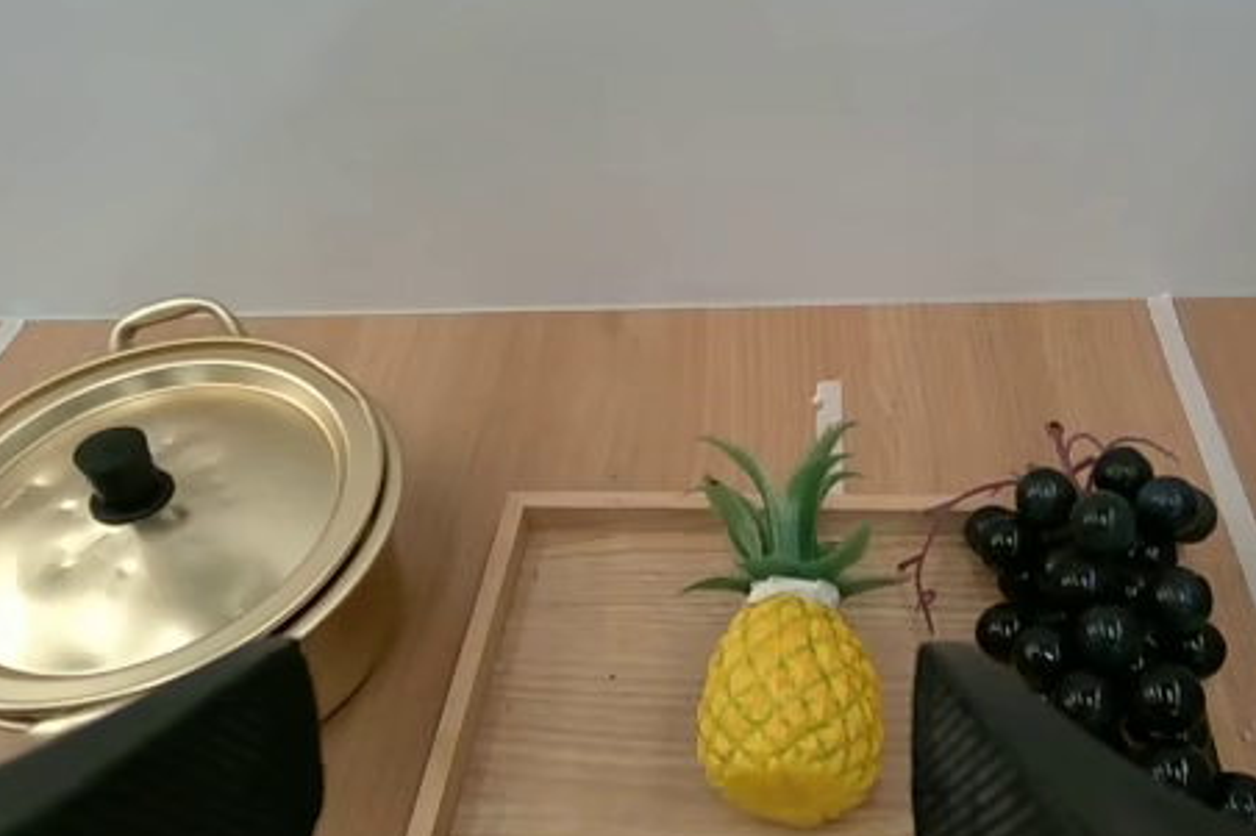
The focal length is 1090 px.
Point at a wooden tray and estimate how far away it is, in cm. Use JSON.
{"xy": [571, 809], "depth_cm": 35.6}
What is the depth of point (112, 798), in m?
0.08
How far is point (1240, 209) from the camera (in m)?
0.50
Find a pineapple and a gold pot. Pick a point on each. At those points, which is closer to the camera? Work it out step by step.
Pineapple: pixel (793, 698), depth ≈ 31.5 cm
Gold pot: pixel (187, 498), depth ≈ 37.6 cm
Comparison: 31.5 < 37.6
Closer: pineapple
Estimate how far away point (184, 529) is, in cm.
36.7
